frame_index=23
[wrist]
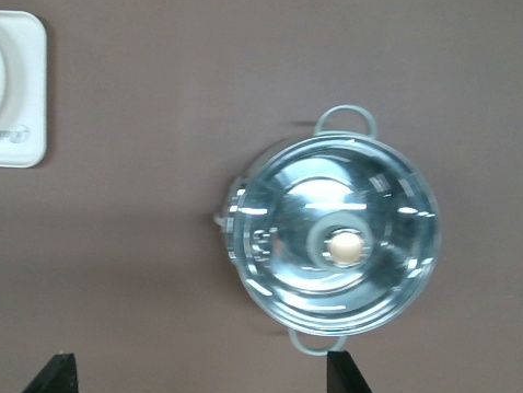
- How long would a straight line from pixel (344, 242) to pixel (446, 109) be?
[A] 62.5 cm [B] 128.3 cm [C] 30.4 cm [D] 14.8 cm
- [C]
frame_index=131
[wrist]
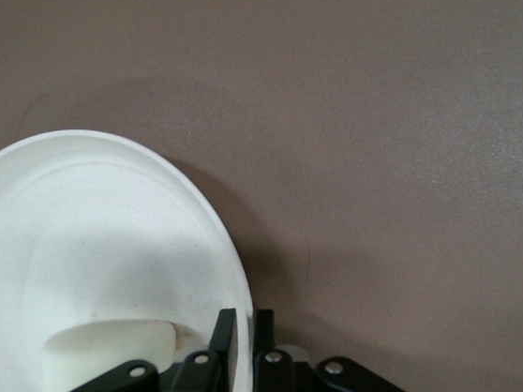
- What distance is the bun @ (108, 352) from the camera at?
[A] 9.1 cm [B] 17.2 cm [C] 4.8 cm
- [B]
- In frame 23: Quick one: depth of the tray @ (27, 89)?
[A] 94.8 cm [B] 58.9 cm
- [B]
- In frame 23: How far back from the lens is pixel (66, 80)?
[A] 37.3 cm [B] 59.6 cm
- [B]
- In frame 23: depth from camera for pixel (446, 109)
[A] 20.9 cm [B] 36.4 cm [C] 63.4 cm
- [C]
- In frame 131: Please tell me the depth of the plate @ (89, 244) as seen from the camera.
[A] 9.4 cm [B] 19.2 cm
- [B]
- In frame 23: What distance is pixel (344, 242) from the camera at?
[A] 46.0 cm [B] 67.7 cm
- [A]
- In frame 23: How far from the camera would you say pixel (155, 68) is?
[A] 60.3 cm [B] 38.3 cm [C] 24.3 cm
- [A]
